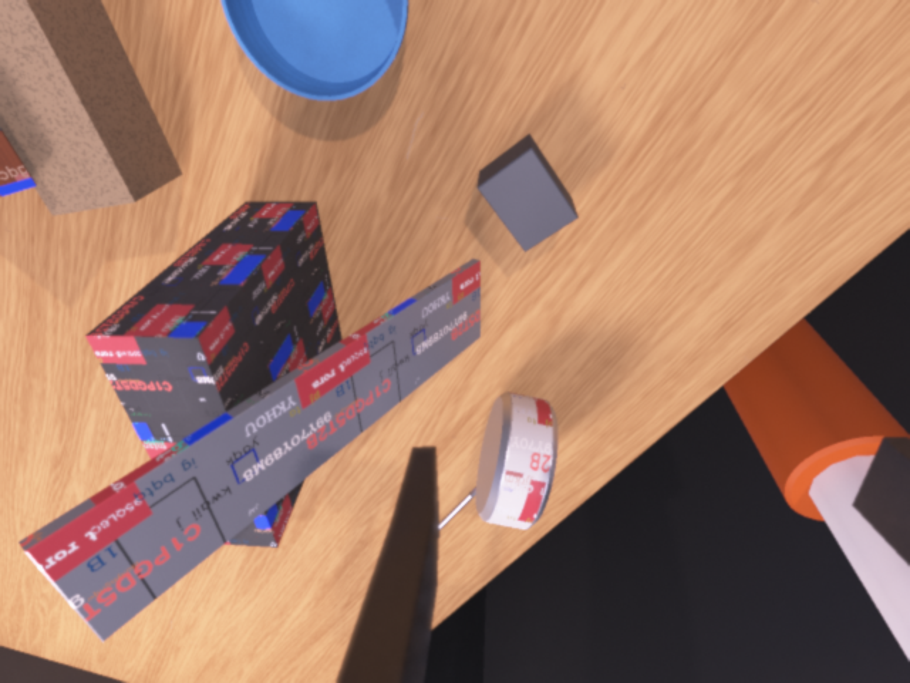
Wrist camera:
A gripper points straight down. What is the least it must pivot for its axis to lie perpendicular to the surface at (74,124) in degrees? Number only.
0

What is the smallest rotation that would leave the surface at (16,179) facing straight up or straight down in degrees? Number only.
50

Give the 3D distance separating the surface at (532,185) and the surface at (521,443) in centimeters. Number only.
15

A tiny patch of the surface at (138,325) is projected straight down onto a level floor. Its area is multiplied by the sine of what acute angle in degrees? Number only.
0

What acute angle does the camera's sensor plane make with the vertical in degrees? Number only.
55

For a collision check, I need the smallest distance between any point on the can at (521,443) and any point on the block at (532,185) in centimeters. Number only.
10

